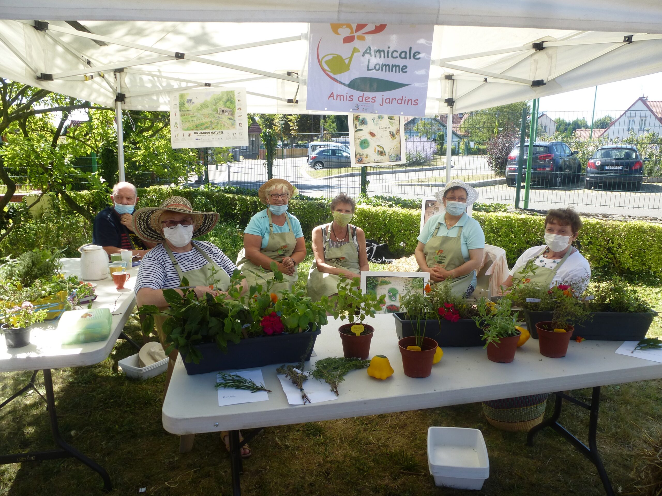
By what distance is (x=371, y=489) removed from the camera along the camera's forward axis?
2395mm

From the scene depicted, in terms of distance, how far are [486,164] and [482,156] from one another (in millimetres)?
204

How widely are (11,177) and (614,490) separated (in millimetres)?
8982

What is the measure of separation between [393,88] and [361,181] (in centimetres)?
608

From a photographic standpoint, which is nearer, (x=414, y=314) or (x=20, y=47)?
(x=414, y=314)

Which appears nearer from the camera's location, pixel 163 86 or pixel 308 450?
pixel 308 450

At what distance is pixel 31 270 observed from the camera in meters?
2.57

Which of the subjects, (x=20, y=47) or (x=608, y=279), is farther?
(x=608, y=279)

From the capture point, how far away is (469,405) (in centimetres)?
316

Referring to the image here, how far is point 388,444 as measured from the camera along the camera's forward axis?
2770mm

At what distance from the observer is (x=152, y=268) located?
8.60ft

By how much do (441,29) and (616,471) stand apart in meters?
3.26

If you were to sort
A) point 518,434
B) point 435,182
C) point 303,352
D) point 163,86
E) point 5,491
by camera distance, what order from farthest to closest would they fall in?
1. point 435,182
2. point 163,86
3. point 518,434
4. point 5,491
5. point 303,352

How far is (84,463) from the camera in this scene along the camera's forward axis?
93.4 inches

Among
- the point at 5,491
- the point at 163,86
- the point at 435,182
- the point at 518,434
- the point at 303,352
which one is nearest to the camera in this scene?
the point at 303,352

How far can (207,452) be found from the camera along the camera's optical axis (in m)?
2.69

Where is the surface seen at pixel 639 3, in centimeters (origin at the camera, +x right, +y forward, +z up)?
(123, 180, 97)

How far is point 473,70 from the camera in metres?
3.76

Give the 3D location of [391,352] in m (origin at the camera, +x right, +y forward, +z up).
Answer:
(0.28, 2.09, -0.48)

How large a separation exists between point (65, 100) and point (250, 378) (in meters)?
8.32

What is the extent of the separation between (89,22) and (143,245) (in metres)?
1.92

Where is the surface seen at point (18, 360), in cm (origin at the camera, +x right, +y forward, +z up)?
(-133, 193, -48)

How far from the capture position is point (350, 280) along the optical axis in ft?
12.5
